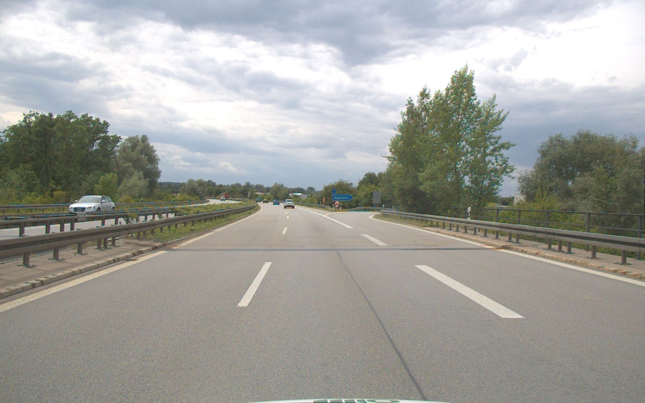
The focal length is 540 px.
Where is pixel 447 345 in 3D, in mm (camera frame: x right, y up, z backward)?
(1305, -1531, -5919)

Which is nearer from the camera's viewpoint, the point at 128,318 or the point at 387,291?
the point at 128,318

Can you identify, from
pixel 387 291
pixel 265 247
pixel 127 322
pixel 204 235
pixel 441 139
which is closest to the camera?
pixel 127 322

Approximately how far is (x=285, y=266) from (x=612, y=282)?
23.4 ft

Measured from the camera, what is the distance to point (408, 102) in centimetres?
4972

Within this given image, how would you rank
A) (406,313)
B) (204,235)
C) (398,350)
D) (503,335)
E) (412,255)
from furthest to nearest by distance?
(204,235), (412,255), (406,313), (503,335), (398,350)

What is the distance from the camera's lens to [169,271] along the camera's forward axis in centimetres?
1222

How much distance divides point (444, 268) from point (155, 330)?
779 centimetres

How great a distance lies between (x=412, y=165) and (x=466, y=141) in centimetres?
1200

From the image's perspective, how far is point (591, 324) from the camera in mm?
6902

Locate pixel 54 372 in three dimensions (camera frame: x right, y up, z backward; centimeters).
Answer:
(-251, -153, -499)

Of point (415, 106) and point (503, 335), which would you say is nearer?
point (503, 335)

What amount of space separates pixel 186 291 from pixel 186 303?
106cm

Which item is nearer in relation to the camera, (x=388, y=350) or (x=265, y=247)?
(x=388, y=350)

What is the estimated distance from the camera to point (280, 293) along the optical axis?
944 centimetres

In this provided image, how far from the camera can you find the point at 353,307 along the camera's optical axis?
315 inches

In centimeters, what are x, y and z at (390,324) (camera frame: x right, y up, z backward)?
(81, -156, -704)

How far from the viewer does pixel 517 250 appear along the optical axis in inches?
672

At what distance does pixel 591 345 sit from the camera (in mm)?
5886

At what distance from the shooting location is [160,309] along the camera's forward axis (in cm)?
795

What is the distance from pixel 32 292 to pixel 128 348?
4758 millimetres

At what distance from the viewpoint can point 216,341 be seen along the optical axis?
19.8ft

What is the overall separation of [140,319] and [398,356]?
146 inches
